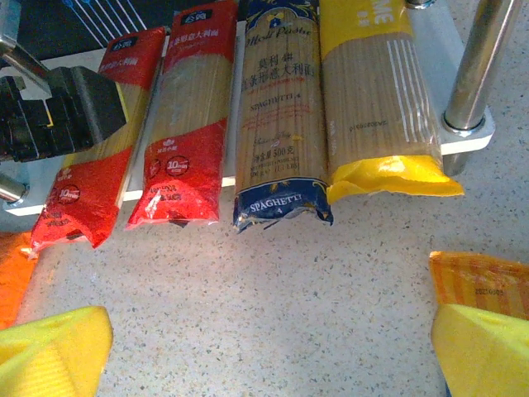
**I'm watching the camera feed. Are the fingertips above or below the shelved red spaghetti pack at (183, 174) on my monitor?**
In the photo, the fingertips are below the shelved red spaghetti pack at (183, 174).

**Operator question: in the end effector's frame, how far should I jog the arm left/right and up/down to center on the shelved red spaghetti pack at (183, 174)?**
Left by 3 inches / down by 1 inch.

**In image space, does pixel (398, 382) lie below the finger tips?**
Yes.

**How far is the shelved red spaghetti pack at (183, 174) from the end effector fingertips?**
Roughly 8 inches.

